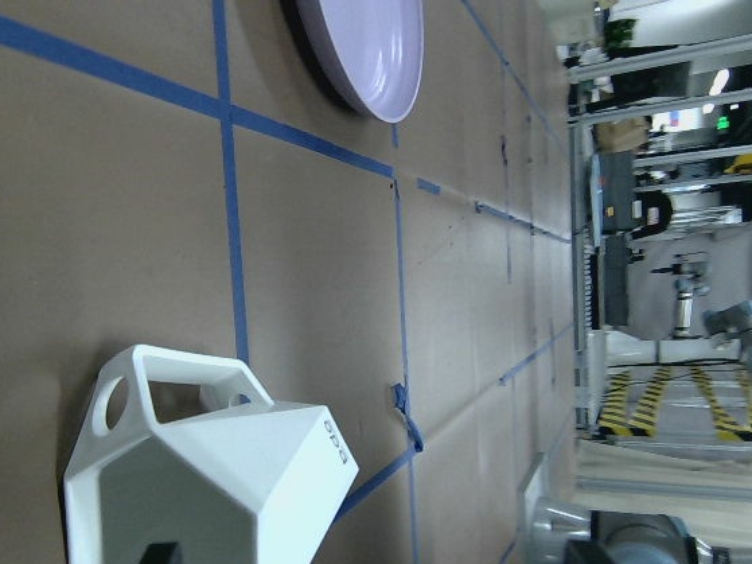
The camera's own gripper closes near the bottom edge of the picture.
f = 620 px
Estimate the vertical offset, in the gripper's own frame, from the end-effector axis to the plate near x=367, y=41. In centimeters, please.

23.5 up

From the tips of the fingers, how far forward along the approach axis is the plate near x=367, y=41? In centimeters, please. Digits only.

32.6

